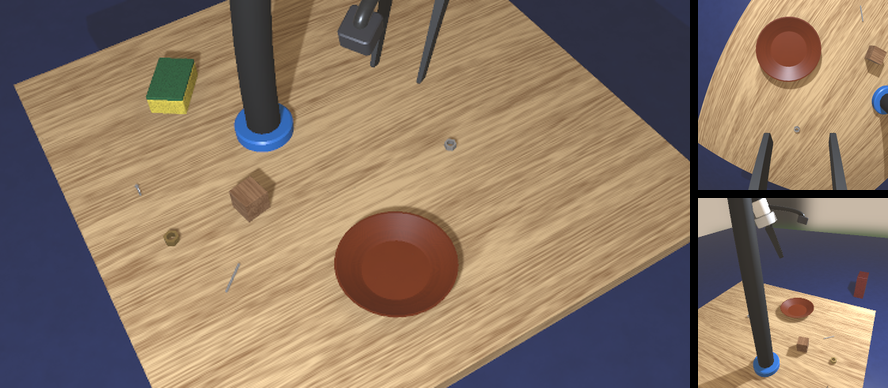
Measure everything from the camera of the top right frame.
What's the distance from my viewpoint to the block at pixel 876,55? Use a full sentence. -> The camera sees the block at pixel 876,55 at a depth of 13.7 inches.
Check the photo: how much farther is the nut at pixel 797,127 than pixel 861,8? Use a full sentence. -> The front-to-back separation from pixel 861,8 back to the nut at pixel 797,127 is 4.5 inches.
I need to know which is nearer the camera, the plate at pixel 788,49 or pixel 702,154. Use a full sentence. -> Looking at the plate at pixel 788,49 and pixel 702,154, the camera sits closer to the plate at pixel 788,49.
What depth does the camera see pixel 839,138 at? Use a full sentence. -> In this image, the depth of pixel 839,138 is roughly 18.6 inches.
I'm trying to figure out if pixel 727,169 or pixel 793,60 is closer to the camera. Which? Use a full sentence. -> When pixel 727,169 and pixel 793,60 are compared by distance to the camera, the closer is pixel 793,60.
